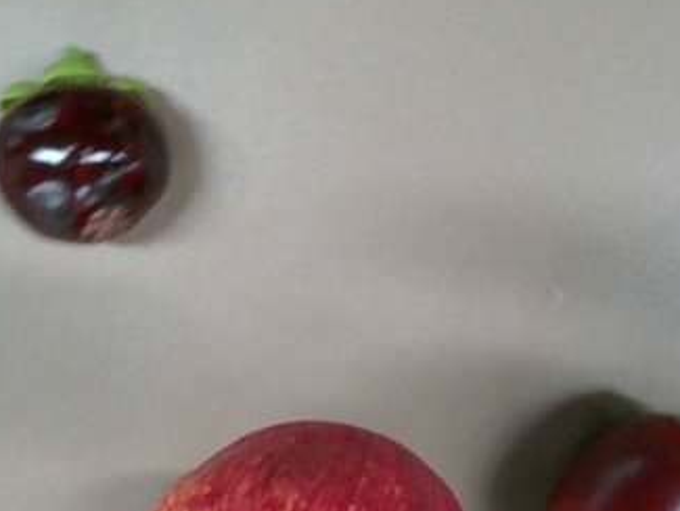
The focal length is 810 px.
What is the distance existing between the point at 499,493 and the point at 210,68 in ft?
0.675

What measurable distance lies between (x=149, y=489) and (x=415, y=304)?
0.135m

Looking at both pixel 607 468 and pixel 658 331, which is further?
pixel 658 331

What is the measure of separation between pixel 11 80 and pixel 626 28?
237 mm

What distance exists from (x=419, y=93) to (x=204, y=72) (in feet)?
0.273

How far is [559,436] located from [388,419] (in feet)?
0.231

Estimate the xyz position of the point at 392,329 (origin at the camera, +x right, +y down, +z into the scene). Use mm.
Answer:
(21, 30, 324)

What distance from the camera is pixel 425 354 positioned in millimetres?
325

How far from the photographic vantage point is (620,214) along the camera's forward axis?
0.317 metres

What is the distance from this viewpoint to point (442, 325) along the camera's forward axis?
1.061ft

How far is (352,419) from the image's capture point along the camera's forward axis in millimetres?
328

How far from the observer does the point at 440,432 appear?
0.327 m

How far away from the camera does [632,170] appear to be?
0.316m

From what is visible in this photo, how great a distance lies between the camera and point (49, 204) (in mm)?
277

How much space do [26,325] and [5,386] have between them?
28 mm

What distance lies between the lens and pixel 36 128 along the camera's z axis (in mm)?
274

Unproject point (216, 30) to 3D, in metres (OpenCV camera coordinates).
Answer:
(-0.047, -0.085, 0.318)

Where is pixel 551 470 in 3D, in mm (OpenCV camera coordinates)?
(87, 89, 327)

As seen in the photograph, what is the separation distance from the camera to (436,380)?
1.068 feet

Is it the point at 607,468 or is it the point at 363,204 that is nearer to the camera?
the point at 607,468

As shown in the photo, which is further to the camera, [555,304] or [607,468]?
[555,304]
